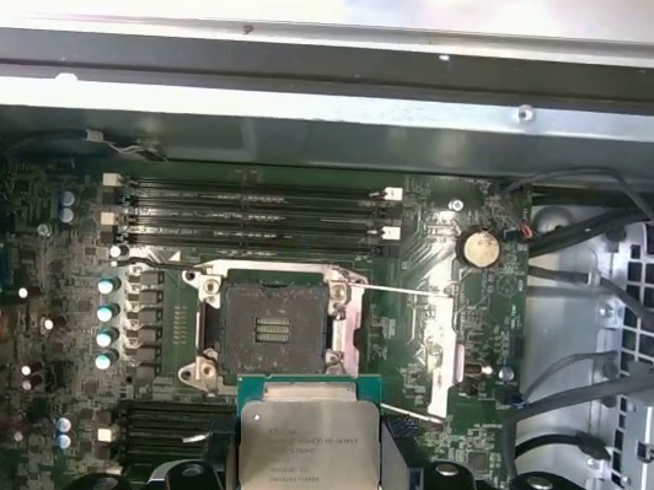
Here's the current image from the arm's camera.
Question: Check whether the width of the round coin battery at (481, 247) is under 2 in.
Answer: Yes.

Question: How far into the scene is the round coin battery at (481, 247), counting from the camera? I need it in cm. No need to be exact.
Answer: 27 cm.

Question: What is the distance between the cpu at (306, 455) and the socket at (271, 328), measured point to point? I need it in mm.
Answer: 129 mm.

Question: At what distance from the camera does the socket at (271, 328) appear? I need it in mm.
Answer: 271 mm.

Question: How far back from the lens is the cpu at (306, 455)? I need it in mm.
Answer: 144 mm.

